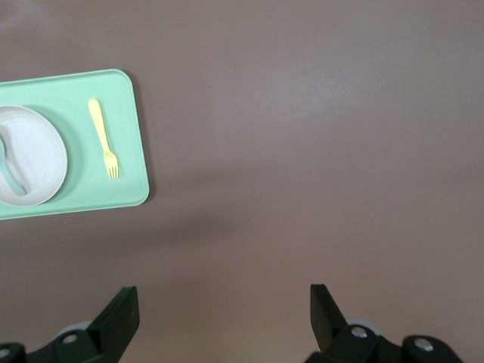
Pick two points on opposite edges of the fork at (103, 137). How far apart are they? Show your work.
Actual size ≈ 15.8 cm
Edges: (92, 98), (115, 177)
Apparent size = sqrt((115 - 92)^2 + (177 - 98)^2) = 82 px
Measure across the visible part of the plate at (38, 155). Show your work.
Actual size ≈ 19.0 cm
Edges: (34, 110), (34, 206)
Apparent size = 206 - 110 = 96 px
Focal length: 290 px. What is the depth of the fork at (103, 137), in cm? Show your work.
Depth = focal length * actual size / apparent size = 290 * 15.8 / 82 = 55.9 cm
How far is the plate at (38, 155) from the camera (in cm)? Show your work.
Depth = focal length * actual size / apparent size = 290 * 19.0 / 96 = 57.4 cm
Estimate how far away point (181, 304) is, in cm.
63.6
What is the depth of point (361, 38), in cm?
53.4
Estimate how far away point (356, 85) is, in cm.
54.9
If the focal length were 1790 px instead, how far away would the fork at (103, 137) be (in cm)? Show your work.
Depth = focal length * actual size / apparent size = 1790 * 15.8 / 82 = 344.9 cm
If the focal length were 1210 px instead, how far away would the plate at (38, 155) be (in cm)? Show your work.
Depth = focal length * actual size / apparent size = 1210 * 19.0 / 96 = 239.5 cm
